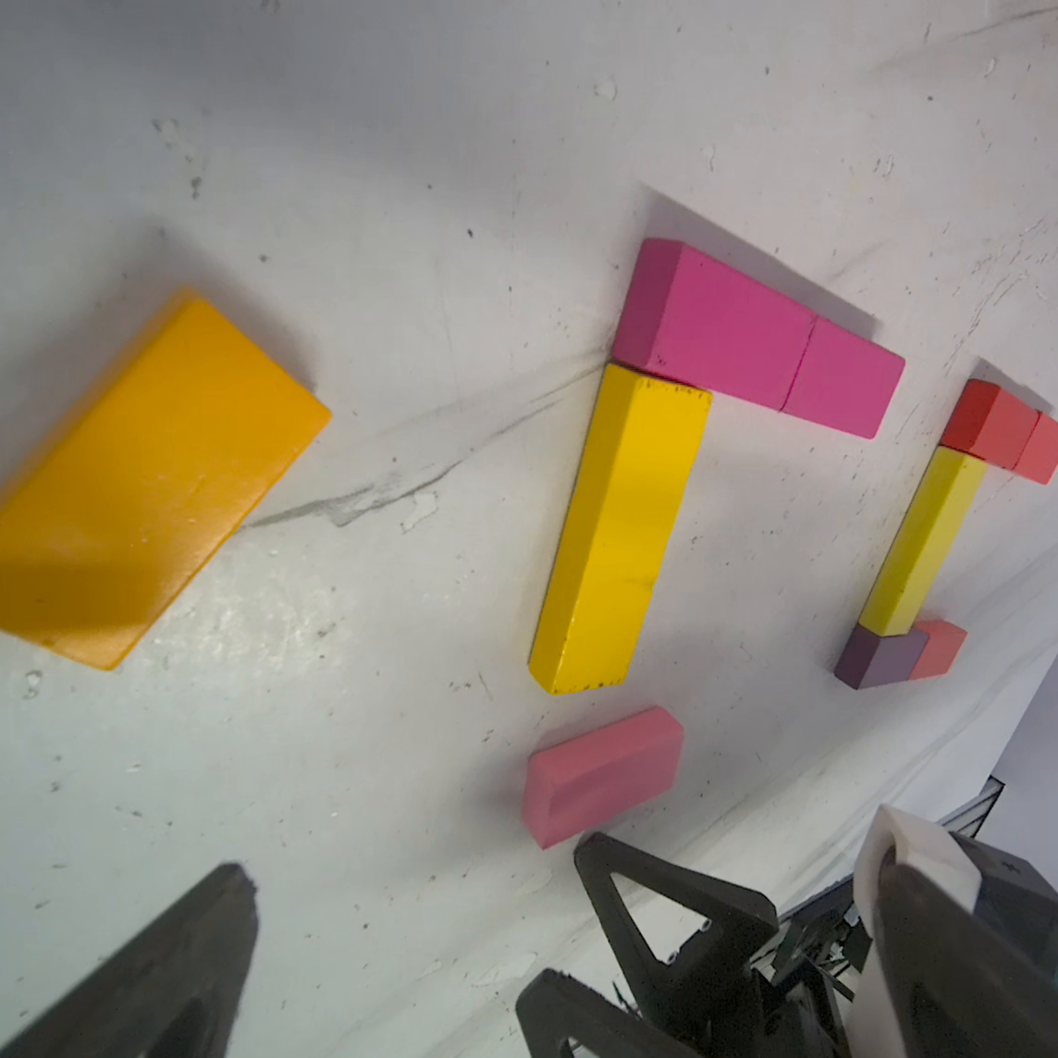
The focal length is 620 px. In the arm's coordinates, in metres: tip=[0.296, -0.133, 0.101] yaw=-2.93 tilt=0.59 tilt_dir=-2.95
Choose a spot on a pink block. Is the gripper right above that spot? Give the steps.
Pink block: at (601, 772)
Where the gripper would land: (386, 626)
Error right in the image: about 0.061 m
Error up in the image: about -0.074 m
Image right, in the arm's axes = (cos(yaw), sin(yaw)) = (cos(-2.93), sin(-2.93)) = (-0.978, -0.210)
Image up, in the arm's axes = (-sin(yaw), cos(yaw)) = (0.210, -0.978)
Move = error right * image right + error up * image up = 0.061 * (-0.978, -0.210) + (-0.074) * (0.210, -0.978) = (-0.075, 0.060) m
New position = tip + move = (0.296, -0.133) + (-0.075, 0.060) = (0.221, -0.073) m
Distance to move = sqrt((-0.075)^2 + 0.060^2) = 0.096 m
Lined up (within 0.02 m)? 0.096 >= 0.02, so no
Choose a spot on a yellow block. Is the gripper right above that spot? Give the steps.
Yellow block: at (151, 472)
Where the gripper would land: (386, 626)
Error right in the image: about -0.038 m
Error up in the image: about 0.052 m
Image right, in the arm's axes = (cos(yaw), sin(yaw)) = (cos(-2.93), sin(-2.93)) = (-0.978, -0.210)
Image up, in the arm's axes = (-sin(yaw), cos(yaw)) = (0.210, -0.978)
Move = error right * image right + error up * image up = -0.038 * (-0.978, -0.210) + 0.052 * (0.210, -0.978) = (0.048, -0.043) m
New position = tip + move = (0.296, -0.133) + (0.048, -0.043) = (0.344, -0.176) m
Distance to move = sqrt(0.048^2 + (-0.043)^2) = 0.064 m
Lined up (within 0.02 m)? 0.064 >= 0.02, so no
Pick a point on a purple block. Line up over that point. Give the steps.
Purple block: at (879, 660)
Where the gripper would land: (386, 626)
Error right in the image: about 0.234 m
Error up in the image: about -0.105 m
Image right, in the arm's axes = (cos(yaw), sin(yaw)) = (cos(-2.93), sin(-2.93)) = (-0.978, -0.210)
Image up, in the arm's axes = (-sin(yaw), cos(yaw)) = (0.210, -0.978)
Move = error right * image right + error up * image up = 0.234 * (-0.978, -0.210) + (-0.105) * (0.210, -0.978) = (-0.251, 0.054) m
New position = tip + move = (0.296, -0.133) + (-0.251, 0.054) = (0.045, -0.079) m
Distance to move = sqrt((-0.251)^2 + 0.054^2) = 0.257 m
Lined up before moving (within 0.02 m)? 0.257 >= 0.02, so no
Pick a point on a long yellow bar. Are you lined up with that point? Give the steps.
Long yellow bar: at (953, 475)
Where the gripper would land: (386, 626)
Error right in the image: about 0.258 m
Error up in the image: about -0.015 m (measured parallel to the ground, though from here the point appears above the landing spot)
Image right, in the arm's axes = (cos(yaw), sin(yaw)) = (cos(-2.93), sin(-2.93)) = (-0.978, -0.210)
Image up, in the arm's axes = (-sin(yaw), cos(yaw)) = (0.210, -0.978)
Move = error right * image right + error up * image up = 0.258 * (-0.978, -0.210) + (-0.015) * (0.210, -0.978) = (-0.255, -0.040) m
New position = tip + move = (0.296, -0.133) + (-0.255, -0.040) = (0.041, -0.173) m
Distance to move = sqrt((-0.255)^2 + (-0.040)^2) = 0.258 m
Lined up (within 0.02 m)? 0.258 >= 0.02, so no
